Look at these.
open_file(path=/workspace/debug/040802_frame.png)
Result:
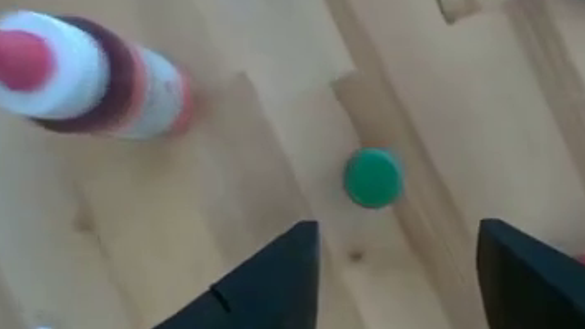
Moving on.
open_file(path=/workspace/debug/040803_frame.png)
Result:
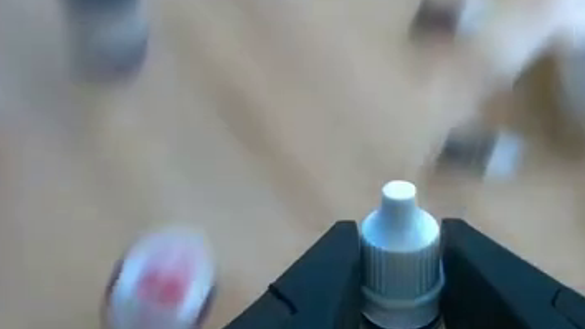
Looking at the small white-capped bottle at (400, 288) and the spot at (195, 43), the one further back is the spot at (195, 43).
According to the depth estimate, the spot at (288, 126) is 30.1 centimetres from the camera.
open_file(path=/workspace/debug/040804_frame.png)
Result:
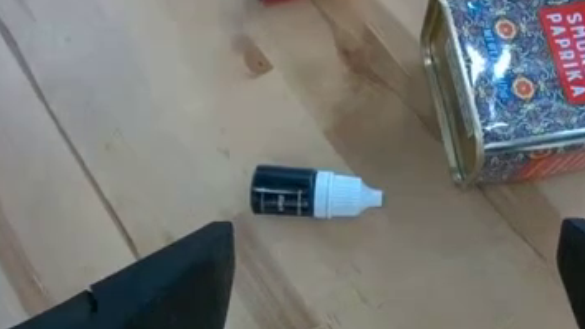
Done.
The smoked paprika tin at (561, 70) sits 17.2 centimetres from the camera.
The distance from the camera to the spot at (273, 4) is 24.0 centimetres.
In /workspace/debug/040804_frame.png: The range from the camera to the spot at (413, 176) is 21.2 centimetres.
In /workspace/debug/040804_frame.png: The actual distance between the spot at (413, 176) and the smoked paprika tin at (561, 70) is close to 6.8 centimetres.
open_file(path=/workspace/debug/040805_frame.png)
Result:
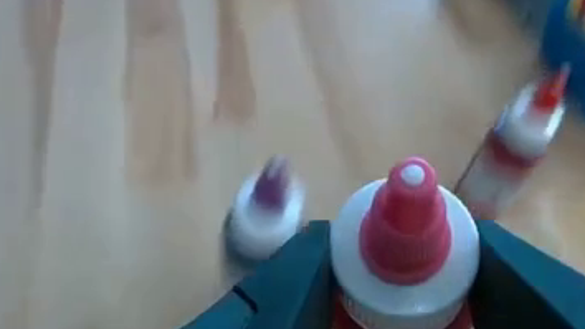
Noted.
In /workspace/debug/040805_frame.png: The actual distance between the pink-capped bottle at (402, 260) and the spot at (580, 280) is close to 2.7 centimetres.
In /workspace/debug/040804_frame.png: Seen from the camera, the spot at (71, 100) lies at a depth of 23.8 centimetres.
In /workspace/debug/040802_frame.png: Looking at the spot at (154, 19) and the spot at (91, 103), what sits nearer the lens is the spot at (91, 103).
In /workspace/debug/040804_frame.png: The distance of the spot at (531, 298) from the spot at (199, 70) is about 16.3 centimetres.
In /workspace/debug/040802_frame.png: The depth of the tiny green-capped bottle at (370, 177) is 17.3 centimetres.
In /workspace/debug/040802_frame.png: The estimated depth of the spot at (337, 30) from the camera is 23.3 centimetres.
